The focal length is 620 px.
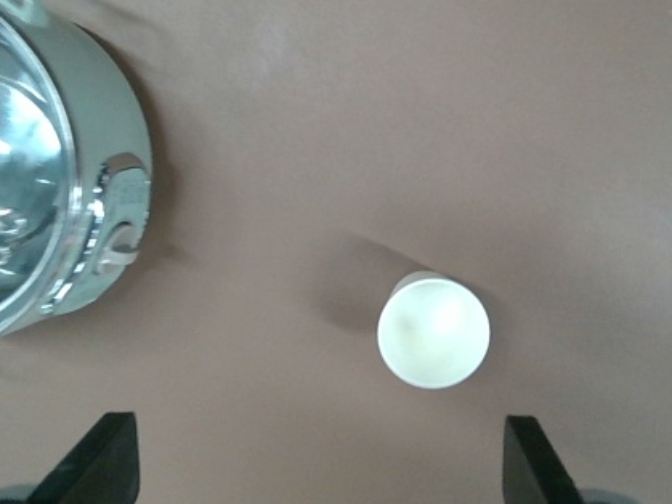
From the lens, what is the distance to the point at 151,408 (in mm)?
541

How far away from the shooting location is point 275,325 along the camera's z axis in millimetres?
522

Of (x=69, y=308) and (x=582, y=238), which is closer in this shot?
(x=69, y=308)

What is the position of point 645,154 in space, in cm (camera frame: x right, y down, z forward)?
(24.6, -7.7, 47.9)

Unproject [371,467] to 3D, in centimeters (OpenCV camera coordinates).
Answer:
(3.0, 18.2, 53.8)

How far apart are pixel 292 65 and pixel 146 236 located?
0.184 meters

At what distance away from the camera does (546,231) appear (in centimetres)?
49.4

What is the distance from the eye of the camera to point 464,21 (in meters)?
0.470

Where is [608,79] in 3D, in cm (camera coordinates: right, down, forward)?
(21.4, -13.5, 47.1)

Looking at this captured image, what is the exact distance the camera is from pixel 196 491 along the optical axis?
21.70 inches

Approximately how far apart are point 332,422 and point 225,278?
15.1 cm

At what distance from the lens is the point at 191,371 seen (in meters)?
0.533

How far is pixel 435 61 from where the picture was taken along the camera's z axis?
18.78 inches

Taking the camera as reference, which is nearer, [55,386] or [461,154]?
[461,154]

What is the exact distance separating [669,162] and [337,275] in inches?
11.02

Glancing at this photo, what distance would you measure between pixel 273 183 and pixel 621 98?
0.931ft

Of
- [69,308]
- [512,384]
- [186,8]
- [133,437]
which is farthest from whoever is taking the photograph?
[512,384]

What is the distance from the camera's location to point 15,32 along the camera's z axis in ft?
1.177

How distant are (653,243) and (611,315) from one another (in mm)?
67

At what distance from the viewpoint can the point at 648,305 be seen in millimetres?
499

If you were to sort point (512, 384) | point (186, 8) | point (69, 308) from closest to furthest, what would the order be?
point (69, 308)
point (186, 8)
point (512, 384)

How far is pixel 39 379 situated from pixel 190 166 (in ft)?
0.743
